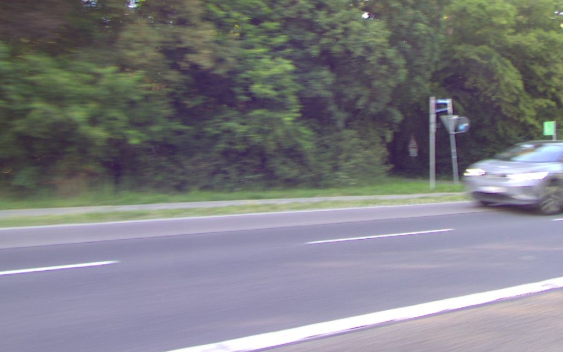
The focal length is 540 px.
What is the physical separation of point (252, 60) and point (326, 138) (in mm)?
4691

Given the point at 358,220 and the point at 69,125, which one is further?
the point at 69,125

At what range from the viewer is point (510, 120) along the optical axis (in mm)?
28509

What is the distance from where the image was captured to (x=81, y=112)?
13.2 metres

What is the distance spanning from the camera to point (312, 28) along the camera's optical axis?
20.1 meters

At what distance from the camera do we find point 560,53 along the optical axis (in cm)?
2808

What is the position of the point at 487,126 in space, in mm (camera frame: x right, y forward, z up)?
(11730, 31469, 2757)

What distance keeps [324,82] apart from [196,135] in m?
4.76

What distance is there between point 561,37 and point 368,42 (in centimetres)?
1378

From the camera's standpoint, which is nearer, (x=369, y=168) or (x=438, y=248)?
(x=438, y=248)

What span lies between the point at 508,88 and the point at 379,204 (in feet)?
70.5

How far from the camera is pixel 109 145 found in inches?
579

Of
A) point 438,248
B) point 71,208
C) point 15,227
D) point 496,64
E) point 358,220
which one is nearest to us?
point 438,248

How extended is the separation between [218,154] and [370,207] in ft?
20.9

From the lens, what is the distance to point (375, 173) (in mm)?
21815

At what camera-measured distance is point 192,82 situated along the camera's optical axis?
18.9 metres

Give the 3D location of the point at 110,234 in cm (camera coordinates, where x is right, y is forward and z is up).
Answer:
(-252, 790, -82)

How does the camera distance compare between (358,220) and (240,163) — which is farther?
(240,163)

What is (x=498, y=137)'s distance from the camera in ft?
102

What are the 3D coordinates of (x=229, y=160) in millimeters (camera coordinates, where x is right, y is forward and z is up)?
(-1675, 17181, 471)

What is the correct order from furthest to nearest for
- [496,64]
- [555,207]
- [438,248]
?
[496,64]
[555,207]
[438,248]

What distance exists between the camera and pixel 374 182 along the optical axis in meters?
20.2

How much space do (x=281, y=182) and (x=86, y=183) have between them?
6.35 m
